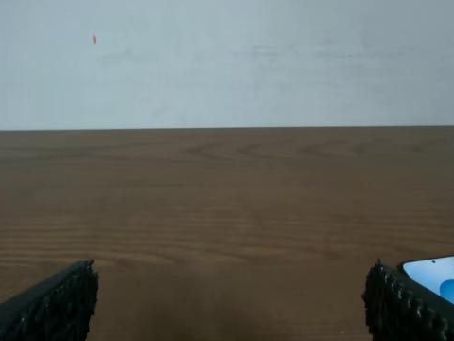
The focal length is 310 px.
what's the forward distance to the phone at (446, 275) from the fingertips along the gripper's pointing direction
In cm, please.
15.0 centimetres

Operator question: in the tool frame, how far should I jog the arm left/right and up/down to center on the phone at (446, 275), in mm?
206 millimetres to the right / 148 millimetres down

